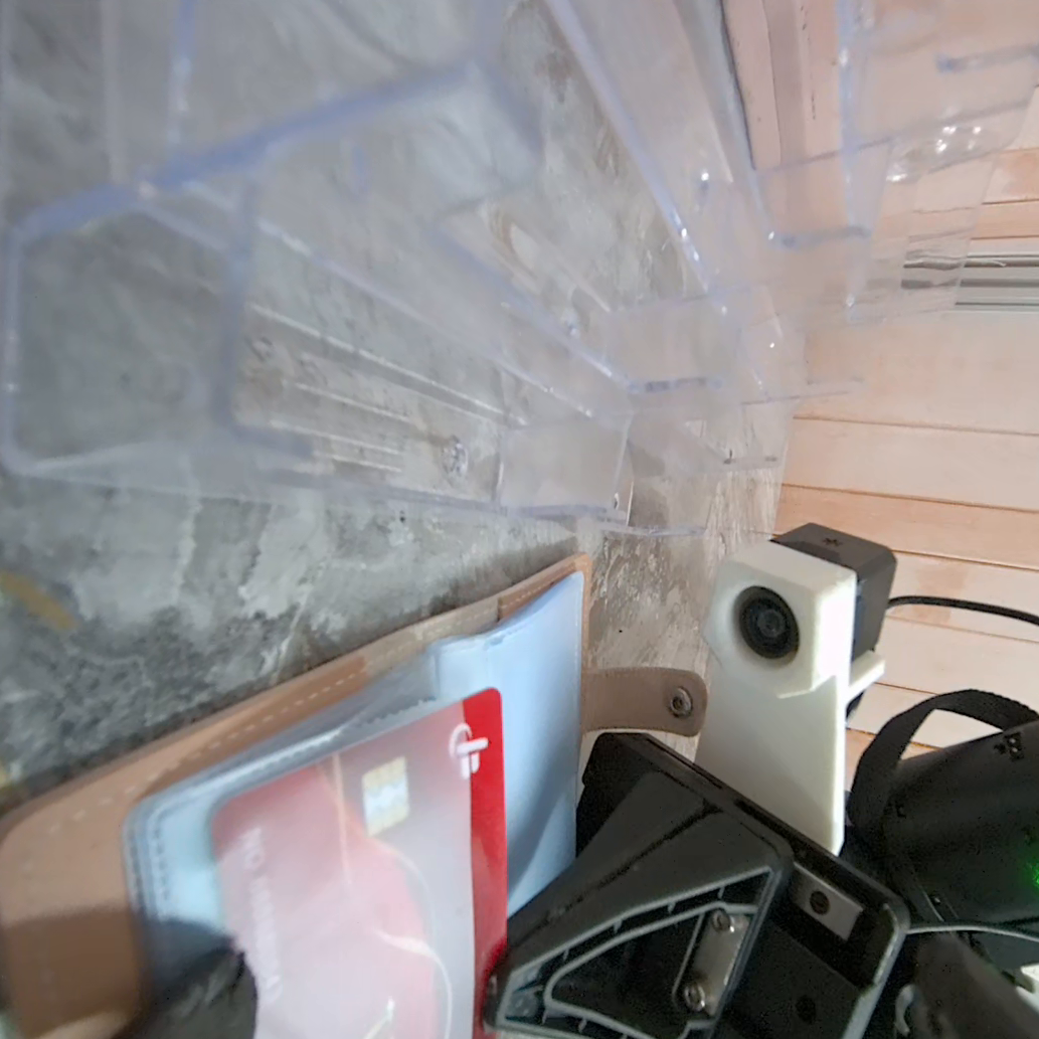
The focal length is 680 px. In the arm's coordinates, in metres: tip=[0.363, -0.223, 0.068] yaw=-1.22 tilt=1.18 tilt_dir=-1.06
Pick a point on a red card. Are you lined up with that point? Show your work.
Red card: at (359, 852)
Spot straight below the gripper: (336, 883)
Offset right in the image ≈ 0.005 m
Offset up in the image ≈ 0.002 m
Image right, in the arm's axes = (cos(yaw), sin(yaw)) = (cos(-1.22), sin(-1.22)) = (0.344, -0.939)
Image up, in the arm's axes = (-sin(yaw), cos(yaw)) = (0.939, 0.344)
Move = offset right × image right + offset up × image up = 0.005 × (0.344, -0.939) + 0.002 × (0.939, 0.344) = (0.004, -0.004) m
Goal = tip + move = (0.363, -0.223) + (0.004, -0.004) = (0.367, -0.227) m
Distance to move = √(0.004² + (-0.004)²) = 0.006 m
Lined up (within 0.02 m)? 0.006 < 0.02, so yes
